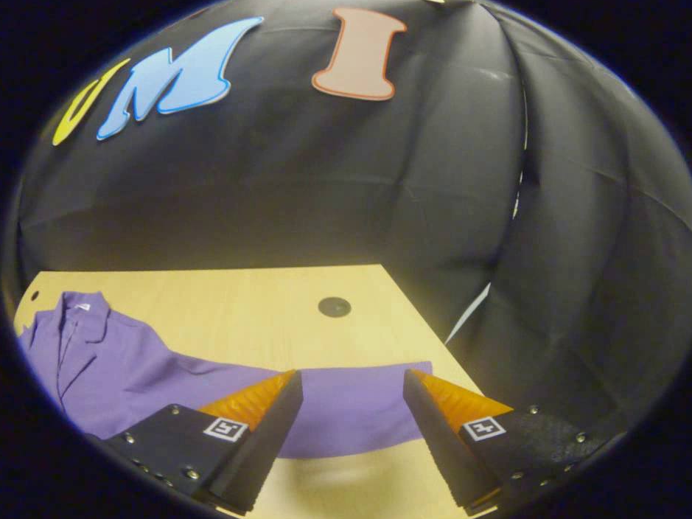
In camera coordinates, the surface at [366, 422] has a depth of 0.184 m.
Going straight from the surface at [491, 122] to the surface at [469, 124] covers 0.050 m.
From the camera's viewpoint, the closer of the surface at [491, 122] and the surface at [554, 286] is the surface at [554, 286].
